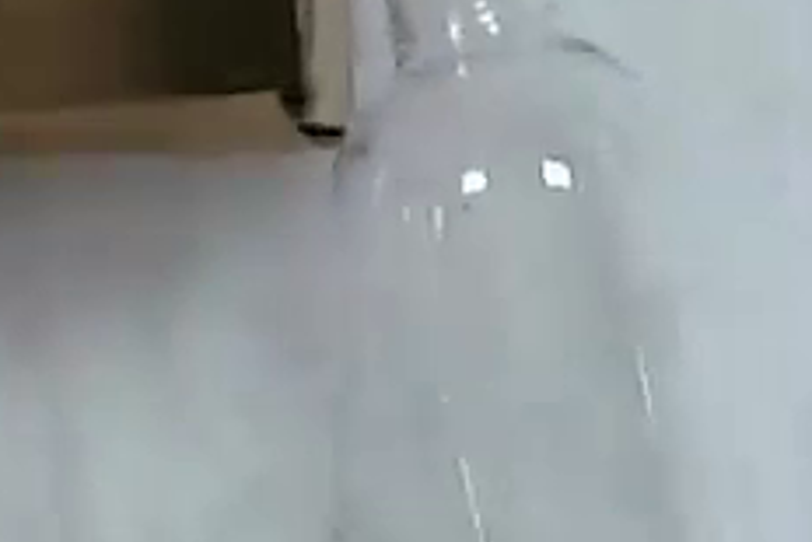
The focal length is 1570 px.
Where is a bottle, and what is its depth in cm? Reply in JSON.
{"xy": [502, 456], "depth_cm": 22.3}
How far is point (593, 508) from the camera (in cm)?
22.4
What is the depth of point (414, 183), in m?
0.217
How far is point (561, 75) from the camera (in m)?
0.217
